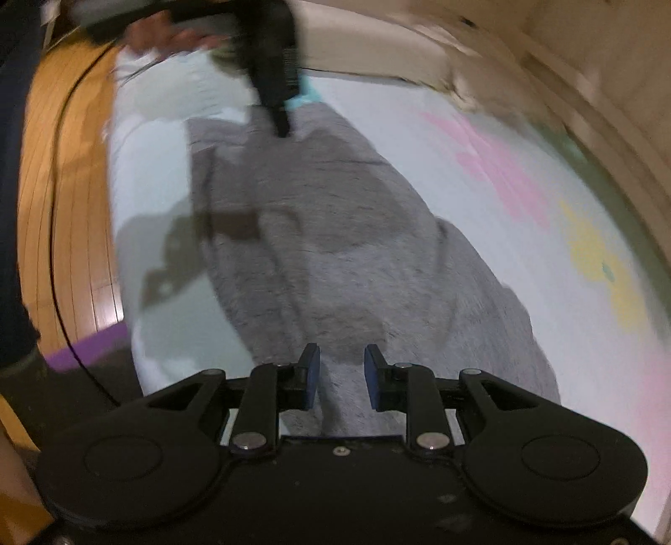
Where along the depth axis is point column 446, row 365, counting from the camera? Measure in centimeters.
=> 20.0 cm
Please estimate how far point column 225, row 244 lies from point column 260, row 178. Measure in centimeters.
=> 7.1 cm
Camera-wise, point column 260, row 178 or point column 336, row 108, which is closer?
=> point column 260, row 178
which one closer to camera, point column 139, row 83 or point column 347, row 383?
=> point column 347, row 383
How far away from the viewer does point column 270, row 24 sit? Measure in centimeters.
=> 13.1 cm
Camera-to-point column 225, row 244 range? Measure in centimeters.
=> 20.5 cm
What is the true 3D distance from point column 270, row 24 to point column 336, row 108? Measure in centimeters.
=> 23.2 cm
